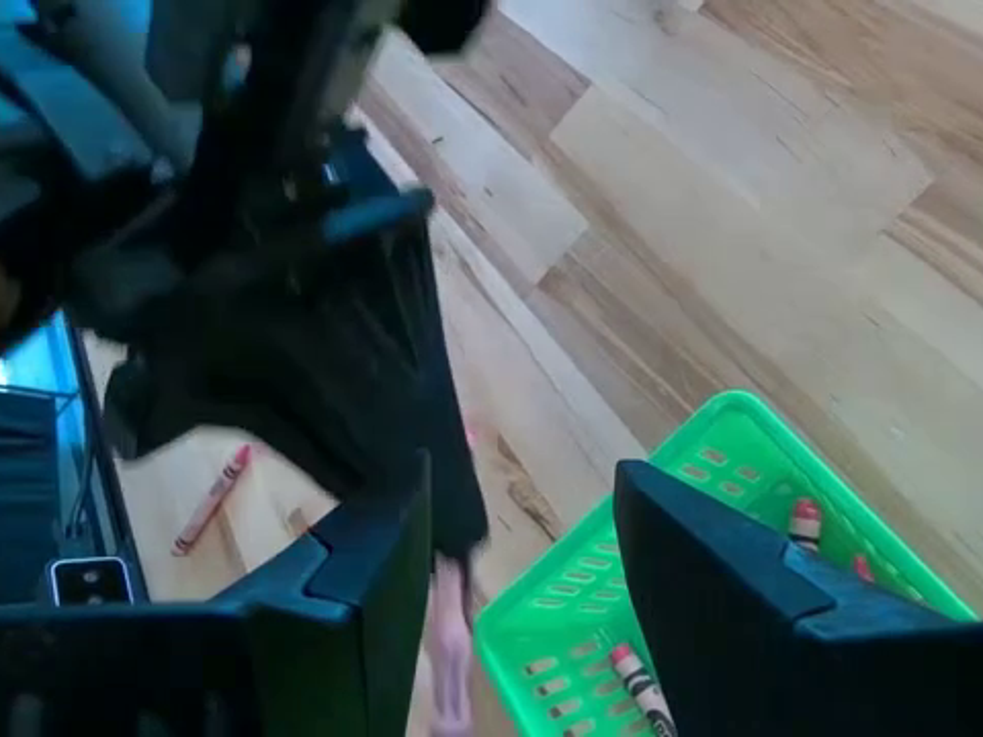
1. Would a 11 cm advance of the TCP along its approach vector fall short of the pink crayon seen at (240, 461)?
yep
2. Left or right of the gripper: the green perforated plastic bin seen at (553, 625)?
Pretty sure it's right.
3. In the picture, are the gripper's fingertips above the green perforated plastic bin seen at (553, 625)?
Yep.
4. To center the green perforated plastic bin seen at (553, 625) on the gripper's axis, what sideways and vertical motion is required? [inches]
It's 0.6 in to the right and 4.0 in down.
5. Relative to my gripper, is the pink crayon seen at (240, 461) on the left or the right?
Hmm, left.
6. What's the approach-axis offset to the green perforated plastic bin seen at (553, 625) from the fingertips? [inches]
About 3.2 in along the axis.
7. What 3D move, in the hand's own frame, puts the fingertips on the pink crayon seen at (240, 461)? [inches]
In the end effector's own frame, reaching the pink crayon seen at (240, 461) takes a move of 5.9 in to the left, 5.2 in down and 9.8 in forward.
